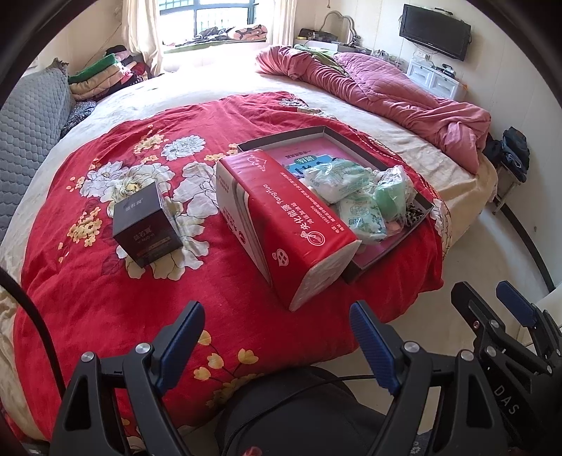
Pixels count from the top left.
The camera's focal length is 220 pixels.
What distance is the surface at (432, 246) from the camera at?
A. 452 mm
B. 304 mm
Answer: B
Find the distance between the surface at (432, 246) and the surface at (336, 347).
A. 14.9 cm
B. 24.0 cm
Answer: B
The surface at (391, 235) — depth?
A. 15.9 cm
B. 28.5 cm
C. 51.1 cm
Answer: B
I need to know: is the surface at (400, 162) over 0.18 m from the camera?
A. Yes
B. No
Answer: A
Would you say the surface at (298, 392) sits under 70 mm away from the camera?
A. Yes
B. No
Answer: B
